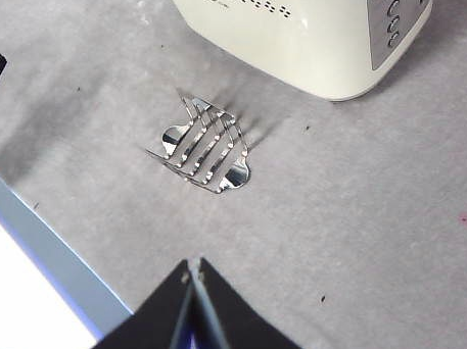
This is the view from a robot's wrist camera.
Input: How far across, left or right, is the toaster from the jaws? [inches] Digits only. Positive means right.
Output: 3.5
Input: In the end effector frame, what up/down move lines me up with the toaster? [inches] Digits only. Count up as positive.
Output: 2.5
Input: How much farther forward along the gripper's pointing direction is the toaster than the fingertips? [inches] Digits only.
Output: 9.1
